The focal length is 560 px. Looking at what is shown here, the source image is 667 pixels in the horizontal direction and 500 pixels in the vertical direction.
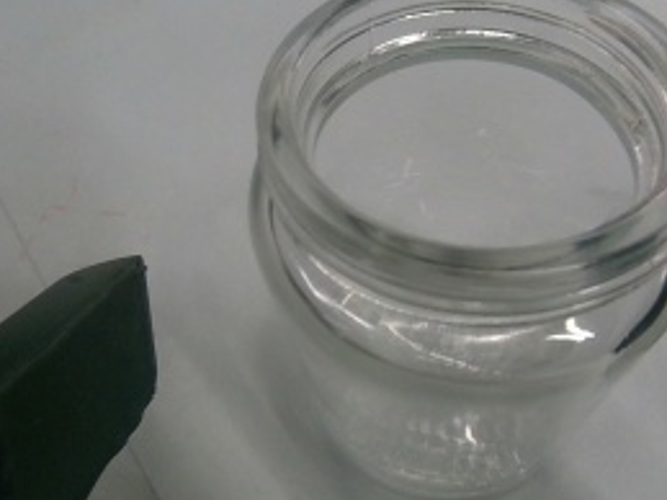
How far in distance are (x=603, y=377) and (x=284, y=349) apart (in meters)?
0.091

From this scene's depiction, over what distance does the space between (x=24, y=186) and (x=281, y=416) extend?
13.7 centimetres

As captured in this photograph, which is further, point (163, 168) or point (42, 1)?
point (42, 1)

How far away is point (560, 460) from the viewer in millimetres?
141

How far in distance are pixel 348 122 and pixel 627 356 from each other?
0.129 meters

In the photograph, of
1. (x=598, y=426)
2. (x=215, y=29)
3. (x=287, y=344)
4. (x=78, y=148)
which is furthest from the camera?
(x=215, y=29)

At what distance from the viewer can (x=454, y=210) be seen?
0.624 ft

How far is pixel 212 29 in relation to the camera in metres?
0.261

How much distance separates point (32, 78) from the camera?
0.253 metres

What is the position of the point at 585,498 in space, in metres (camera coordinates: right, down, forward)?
(0.063, 0.062, 0.136)

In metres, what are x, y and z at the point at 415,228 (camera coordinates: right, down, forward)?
(0.028, -0.007, 0.188)

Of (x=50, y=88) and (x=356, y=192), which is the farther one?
(x=50, y=88)

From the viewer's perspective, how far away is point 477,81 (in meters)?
0.224

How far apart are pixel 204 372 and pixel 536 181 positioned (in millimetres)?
127

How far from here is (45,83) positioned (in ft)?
0.820

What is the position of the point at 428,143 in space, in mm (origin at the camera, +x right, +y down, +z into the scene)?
(36, -40, 209)

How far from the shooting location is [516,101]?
0.703 ft

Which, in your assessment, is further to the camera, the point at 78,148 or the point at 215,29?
the point at 215,29

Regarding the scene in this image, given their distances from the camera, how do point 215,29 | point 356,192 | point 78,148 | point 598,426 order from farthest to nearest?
point 215,29 → point 78,148 → point 356,192 → point 598,426

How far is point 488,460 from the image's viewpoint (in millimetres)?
143

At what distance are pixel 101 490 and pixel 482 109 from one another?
180mm

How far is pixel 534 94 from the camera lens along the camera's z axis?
0.706 ft

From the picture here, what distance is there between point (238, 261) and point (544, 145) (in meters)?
0.117
